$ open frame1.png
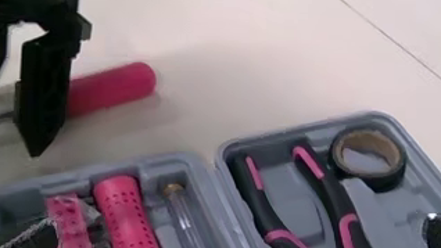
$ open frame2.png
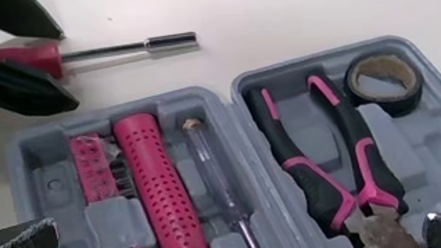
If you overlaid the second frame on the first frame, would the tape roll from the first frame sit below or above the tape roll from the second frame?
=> Below
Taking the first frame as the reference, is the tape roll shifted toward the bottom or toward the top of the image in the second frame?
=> Toward the top
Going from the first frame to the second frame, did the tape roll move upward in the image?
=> Yes
